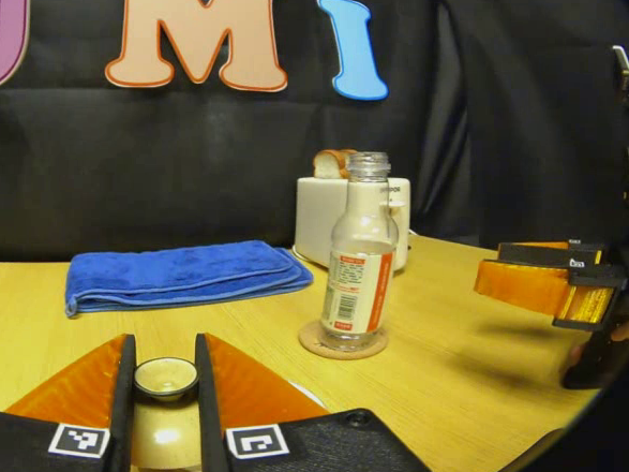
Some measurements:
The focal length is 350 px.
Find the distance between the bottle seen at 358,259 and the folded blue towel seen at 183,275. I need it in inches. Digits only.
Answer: 10.9
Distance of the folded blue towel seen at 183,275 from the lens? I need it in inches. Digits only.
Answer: 17.6
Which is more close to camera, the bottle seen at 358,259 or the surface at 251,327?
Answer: bottle seen at 358,259
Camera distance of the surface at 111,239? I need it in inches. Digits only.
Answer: 20.0
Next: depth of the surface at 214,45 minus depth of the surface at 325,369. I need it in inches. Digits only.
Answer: 8.9
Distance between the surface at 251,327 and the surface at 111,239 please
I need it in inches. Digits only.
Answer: 13.1
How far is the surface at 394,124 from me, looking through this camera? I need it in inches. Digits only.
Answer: 29.8
